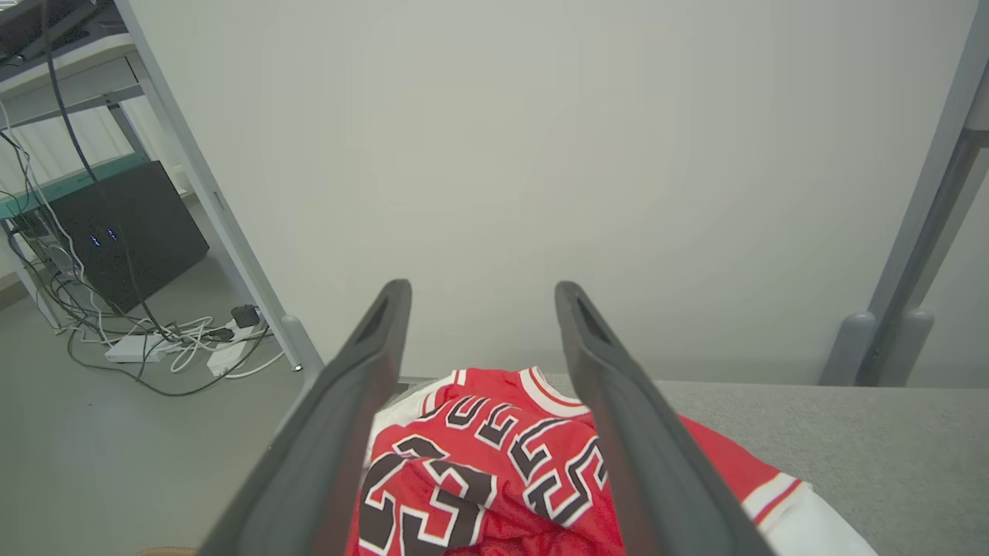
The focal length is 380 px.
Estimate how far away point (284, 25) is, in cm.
50.2
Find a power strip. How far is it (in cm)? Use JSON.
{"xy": [229, 357], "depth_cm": 134.9}
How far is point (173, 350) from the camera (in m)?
1.45
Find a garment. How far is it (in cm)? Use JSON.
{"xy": [495, 463], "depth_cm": 22.9}
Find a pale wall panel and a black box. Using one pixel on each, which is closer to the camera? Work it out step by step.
Pale wall panel: at (541, 155), depth ≈ 51.8 cm
Black box: at (115, 232), depth ≈ 141.6 cm
Compare the depths: 51.8 < 141.6
Answer: pale wall panel
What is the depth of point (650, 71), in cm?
44.1
